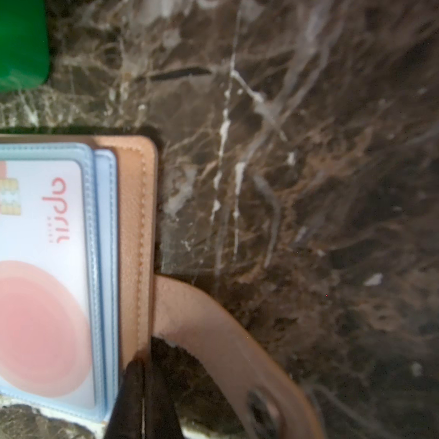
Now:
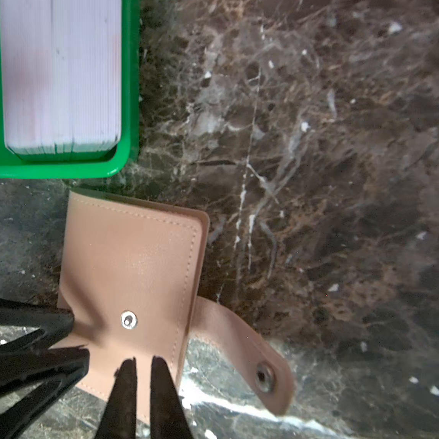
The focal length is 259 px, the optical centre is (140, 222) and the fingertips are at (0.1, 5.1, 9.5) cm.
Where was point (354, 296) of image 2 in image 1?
[408, 293]
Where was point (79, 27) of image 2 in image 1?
out of view
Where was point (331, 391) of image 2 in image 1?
[358, 429]
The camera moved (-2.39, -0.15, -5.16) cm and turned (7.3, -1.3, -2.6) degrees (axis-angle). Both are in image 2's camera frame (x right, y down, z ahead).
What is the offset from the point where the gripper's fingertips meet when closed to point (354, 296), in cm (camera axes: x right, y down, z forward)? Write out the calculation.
In image 1: (408, 293)
Lens distortion: small
Corrected for the turn = (408, 293) rotated by (-7.3, 1.3, 2.6) degrees = (430, 346)
Disparity in x = 430 - 354 = 76 px
Pixels from centre = 430 - 140 = 290 px
Depth = (focal length * move right - pixels from centre * move ahead) / disparity = (259 * (-2.39) - 290 * (-5.16)) / 76 = (-619.01 - (-1496.4)) / 76 = 877.39 / 76 = 11.5 cm
Right of the camera ≈ 9.5 cm
Down from the camera ≈ 3.1 cm
From the fingertips = (right, down, depth) - fingertips = (9.5, 3.1, 11.5) - (0.1, 5.1, 9.5) = (9.4, -2.0, 2.0) cm
Is that point where the fingertips would close? no
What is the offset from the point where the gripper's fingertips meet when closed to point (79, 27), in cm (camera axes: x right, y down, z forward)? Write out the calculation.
In image 1: out of view, so can't triangulate
Depth by eye ≈ 9.7 cm
Right of the camera ≈ -2.3 cm
Down from the camera ≈ -6.8 cm
From the fingertips = (right, down, depth) - fingertips = (-2.3, -6.8, 9.7) - (0.1, 5.1, 9.5) = (-2.4, -11.9, 0.2) cm
Is that point where the fingertips would close? no
